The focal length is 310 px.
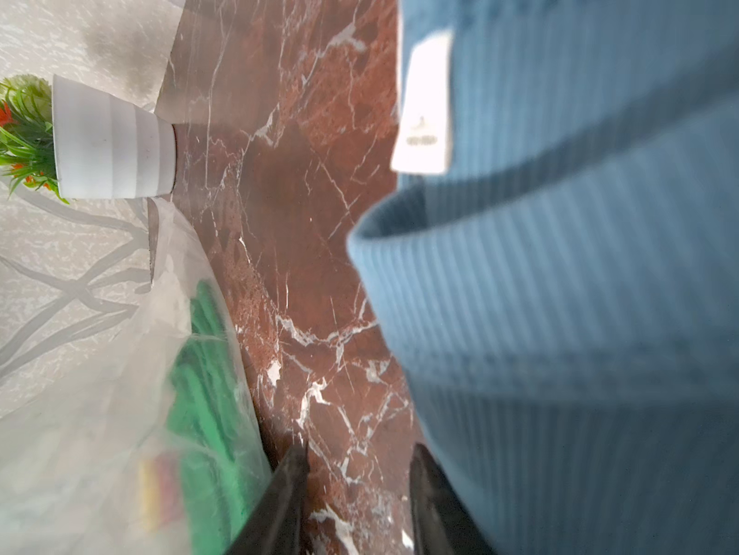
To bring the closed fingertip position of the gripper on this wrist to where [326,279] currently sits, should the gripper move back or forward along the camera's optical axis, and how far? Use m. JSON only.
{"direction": "forward", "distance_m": 0.062}

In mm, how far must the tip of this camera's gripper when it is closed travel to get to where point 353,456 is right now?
57

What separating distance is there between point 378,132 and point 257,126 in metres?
0.125

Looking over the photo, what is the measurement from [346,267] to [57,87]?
40.2 centimetres

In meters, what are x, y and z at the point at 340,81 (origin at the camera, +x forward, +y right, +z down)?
(0.144, -0.014, -0.084)

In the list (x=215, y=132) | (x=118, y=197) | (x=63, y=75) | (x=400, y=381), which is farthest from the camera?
(x=63, y=75)

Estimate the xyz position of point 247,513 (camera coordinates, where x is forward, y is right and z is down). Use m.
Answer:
(0.187, -0.075, 0.135)

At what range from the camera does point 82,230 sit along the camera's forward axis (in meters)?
0.598

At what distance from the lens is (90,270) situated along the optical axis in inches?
23.71

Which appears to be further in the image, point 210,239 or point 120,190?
point 120,190

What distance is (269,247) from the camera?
0.202 m

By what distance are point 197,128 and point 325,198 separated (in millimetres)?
255

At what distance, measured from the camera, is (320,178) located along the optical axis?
158 millimetres

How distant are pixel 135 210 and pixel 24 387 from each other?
0.364 metres

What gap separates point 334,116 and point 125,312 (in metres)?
0.714

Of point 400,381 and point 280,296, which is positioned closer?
point 400,381

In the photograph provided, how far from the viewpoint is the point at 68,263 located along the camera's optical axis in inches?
22.86

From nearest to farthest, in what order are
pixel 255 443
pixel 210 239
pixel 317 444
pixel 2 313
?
pixel 317 444 < pixel 255 443 < pixel 210 239 < pixel 2 313

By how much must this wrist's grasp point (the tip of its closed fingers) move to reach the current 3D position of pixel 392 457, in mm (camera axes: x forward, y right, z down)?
(31, 13, 16)

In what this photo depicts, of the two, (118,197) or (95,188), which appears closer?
(95,188)

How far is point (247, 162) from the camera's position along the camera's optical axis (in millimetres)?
226

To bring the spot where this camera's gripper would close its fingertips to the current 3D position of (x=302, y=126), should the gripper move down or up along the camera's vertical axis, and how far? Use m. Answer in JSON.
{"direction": "up", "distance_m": 0.128}

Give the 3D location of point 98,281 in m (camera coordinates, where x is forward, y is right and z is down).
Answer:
(0.609, -0.556, 0.008)

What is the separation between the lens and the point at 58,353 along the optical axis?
1.850 feet

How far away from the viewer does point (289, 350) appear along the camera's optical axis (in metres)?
0.186

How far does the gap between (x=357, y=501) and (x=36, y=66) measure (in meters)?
0.705

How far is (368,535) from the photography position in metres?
0.138
